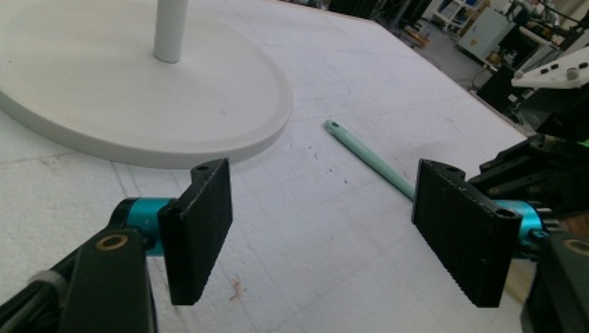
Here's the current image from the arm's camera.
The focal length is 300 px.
the depth at point x=541, y=54?

Roughly 313.4 centimetres

Distance between point x=318, y=38 and point x=113, y=193 please

Roughly 36.8 centimetres

Report the depth value at point x=318, y=38.

Roughly 43.3 centimetres

How far from the camera would you say point x=268, y=222 is?

Roughly 17.5 centimetres

How distant is point x=4, y=193 from point x=541, y=54?

Roughly 421.2 centimetres

Point x=113, y=193 is how far from the camera?

Roughly 14.9 centimetres

Which one is farther, camera-wise: point x=4, y=193 or point x=153, y=114?

Point x=153, y=114

Give an estimate of the distance between point x=268, y=222 and point x=153, y=114.

Roughly 9.6 centimetres

